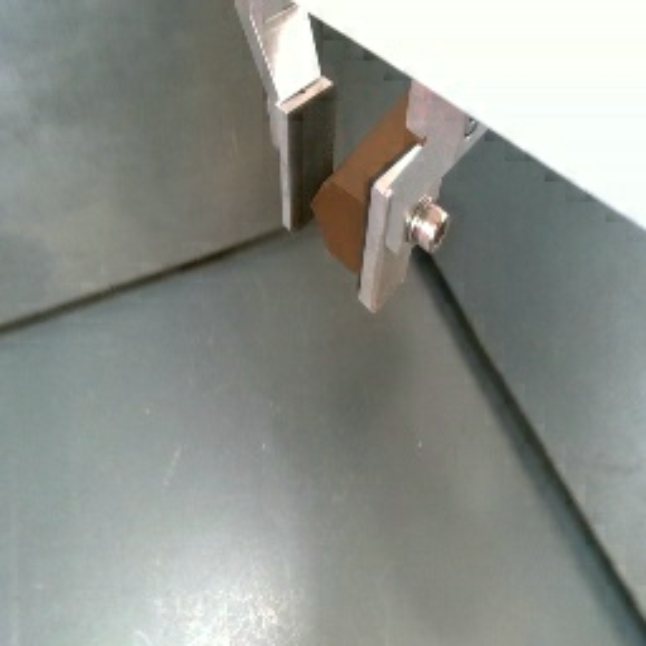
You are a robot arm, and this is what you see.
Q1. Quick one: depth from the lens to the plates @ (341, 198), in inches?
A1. 5.5

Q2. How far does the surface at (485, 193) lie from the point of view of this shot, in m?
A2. 0.236

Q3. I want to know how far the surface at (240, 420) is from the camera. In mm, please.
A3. 211

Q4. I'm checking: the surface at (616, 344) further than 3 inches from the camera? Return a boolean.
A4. true

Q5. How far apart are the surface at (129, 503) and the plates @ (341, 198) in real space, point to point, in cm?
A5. 14.8

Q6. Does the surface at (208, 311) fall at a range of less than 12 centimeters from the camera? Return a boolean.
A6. false

